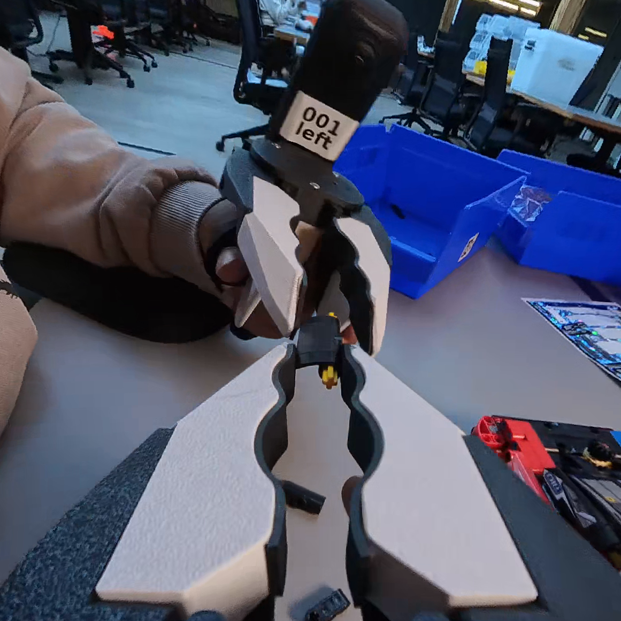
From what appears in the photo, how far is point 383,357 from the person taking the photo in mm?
354

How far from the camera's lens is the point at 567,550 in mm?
62

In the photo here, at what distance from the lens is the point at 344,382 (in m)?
0.125

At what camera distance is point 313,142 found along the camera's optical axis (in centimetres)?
28.4

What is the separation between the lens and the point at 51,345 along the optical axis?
28.9 cm

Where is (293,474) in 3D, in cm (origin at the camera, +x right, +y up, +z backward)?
(-0.9, -9.6, -23.5)

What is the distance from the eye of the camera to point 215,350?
0.320 m

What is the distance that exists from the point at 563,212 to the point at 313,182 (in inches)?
17.31

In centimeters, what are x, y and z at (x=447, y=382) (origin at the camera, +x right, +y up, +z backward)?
(11.2, -6.1, -34.1)

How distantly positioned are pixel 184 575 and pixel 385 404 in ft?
0.190

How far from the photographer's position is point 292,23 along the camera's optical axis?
10.991ft

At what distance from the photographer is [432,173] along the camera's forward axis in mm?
672

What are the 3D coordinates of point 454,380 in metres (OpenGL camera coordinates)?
(0.120, -0.060, -0.345)

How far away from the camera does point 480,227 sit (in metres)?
0.521
